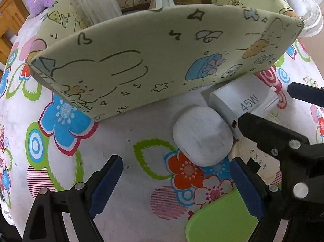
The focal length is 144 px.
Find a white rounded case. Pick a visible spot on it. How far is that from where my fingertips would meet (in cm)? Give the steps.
Where the fingertips would meet: pixel (174, 154), depth: about 13.1 cm
White rounded case: pixel (201, 135), depth: about 11.4 cm
Ahead = object depth - fingertip depth = 11.4 - 13.1 = -1.7 cm
Right of the fingertips: about 2.2 cm
Down from the fingertips: about -1.9 cm
Straight-line distance = sqrt(ahead^2 + right^2 + down^2) = sqrt((-1.7)^2 + 2.2^2 + (-1.9)^2) = 3.4 cm
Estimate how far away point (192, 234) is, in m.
0.103
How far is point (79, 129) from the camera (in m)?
0.121
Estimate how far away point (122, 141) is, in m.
0.124
